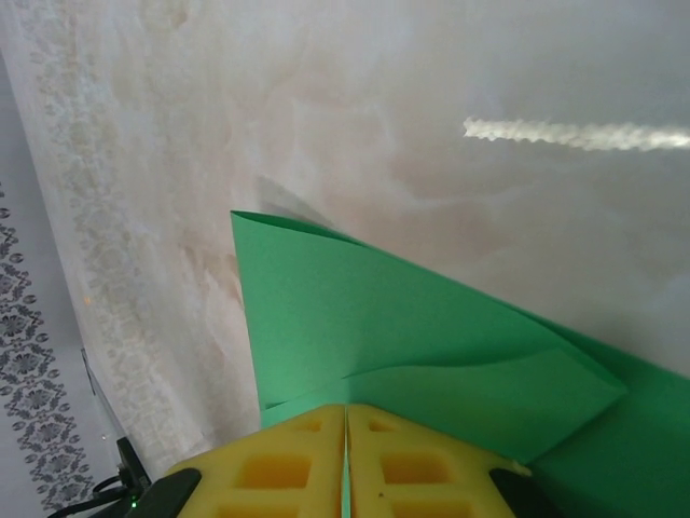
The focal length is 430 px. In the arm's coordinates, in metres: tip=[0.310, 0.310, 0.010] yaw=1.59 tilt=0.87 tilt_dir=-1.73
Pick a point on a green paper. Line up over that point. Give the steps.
Green paper: at (339, 310)
Going straight down, the gripper lands at: (357, 418)
Gap right in the picture ≈ -0.003 m
Gap up in the picture ≈ 0.026 m
Picture right, in the arm's axes = (cos(yaw), sin(yaw)) = (cos(1.59), sin(1.59)) = (-0.019, 1.000)
Picture up, in the arm's axes = (-sin(yaw), cos(yaw)) = (-1.000, -0.019)
Move = gap right × picture right + gap up × picture up = -0.003 × (-0.019, 1.000) + 0.026 × (-1.000, -0.019) = (-0.026, -0.003) m
New position = tip + move = (0.310, 0.310) + (-0.026, -0.003) = (0.284, 0.307) m
Length of the move = √((-0.026)² + (-0.003)²) = 0.026 m
Lined up before the move (within 0.02 m)? 0.026 ≥ 0.02, so no
